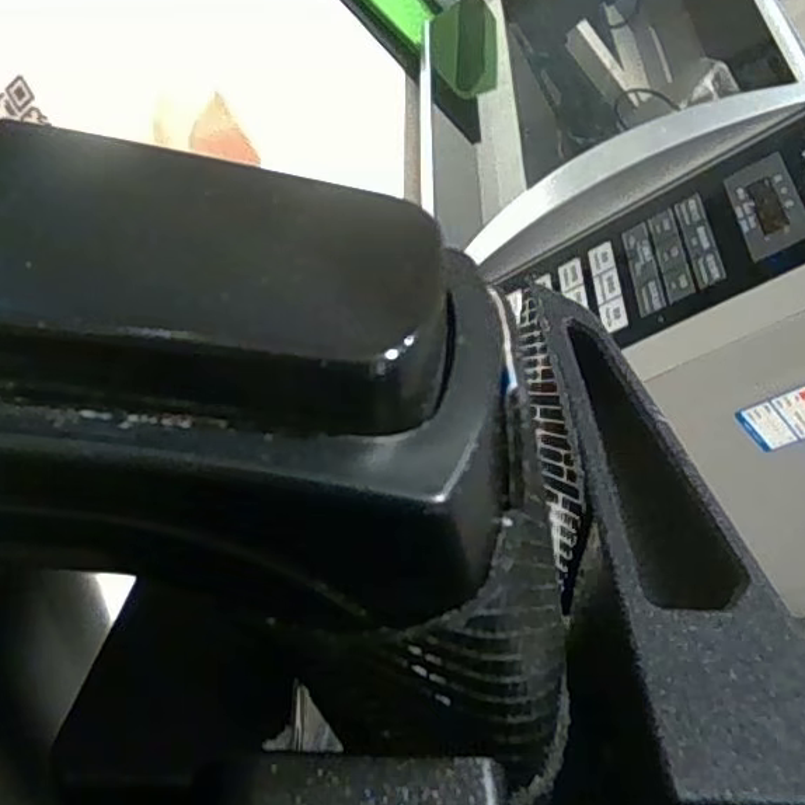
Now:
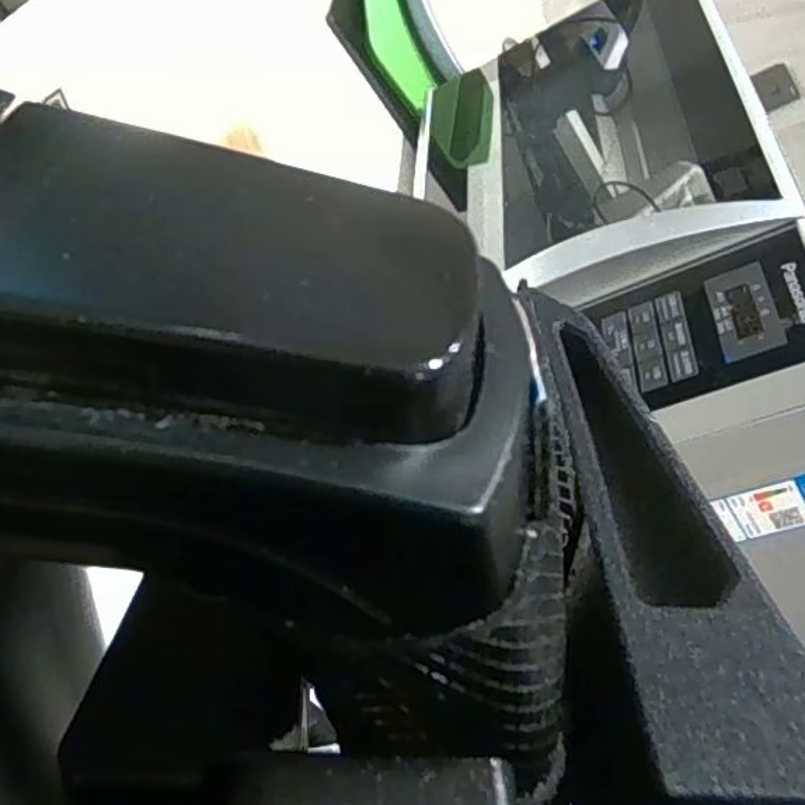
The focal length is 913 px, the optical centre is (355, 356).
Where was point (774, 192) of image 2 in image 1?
[790, 77]
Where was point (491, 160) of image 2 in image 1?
[500, 85]
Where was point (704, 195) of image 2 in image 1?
[729, 90]
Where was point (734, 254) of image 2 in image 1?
[752, 147]
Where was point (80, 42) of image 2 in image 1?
[32, 26]
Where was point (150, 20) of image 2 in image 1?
out of view
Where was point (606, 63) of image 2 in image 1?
out of view
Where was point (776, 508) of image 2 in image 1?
out of view
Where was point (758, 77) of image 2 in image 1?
out of view
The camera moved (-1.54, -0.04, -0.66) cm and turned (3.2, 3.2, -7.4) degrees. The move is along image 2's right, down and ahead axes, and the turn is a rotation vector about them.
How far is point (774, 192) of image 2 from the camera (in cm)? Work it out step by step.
In image 1: (790, 77)
Lens distortion: small
Corrected for the turn = (790, 77) rotated by (-3.2, -3.2, 7.4) degrees = (751, 190)
Shift in x = 751 - 774 = -23 px
Pixels from centre = 751 - 355 = 396 px
Depth = (focal length * move right - pixels from centre * move ahead) / shift = (913 * (-1.54) - 396 * (-0.66)) / (-23) = (-1406.02 - (-261.36)) / (-23) = -1144.66 / (-23) = 49.8 cm
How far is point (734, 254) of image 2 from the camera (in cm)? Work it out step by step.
In image 1: (752, 147)
Lens distortion: small
Corrected for the turn = (752, 147) rotated by (-3.2, -3.2, 7.4) degrees = (709, 252)
Shift in x = 709 - 734 = -25 px
Pixels from centre = 709 - 355 = 354 px
Depth = (focal length * move right - pixels from centre * move ahead) / shift = (913 * (-1.54) - 354 * (-0.66)) / (-25) = (-1406.02 - (-233.64)) / (-25) = -1172.38 / (-25) = 46.9 cm
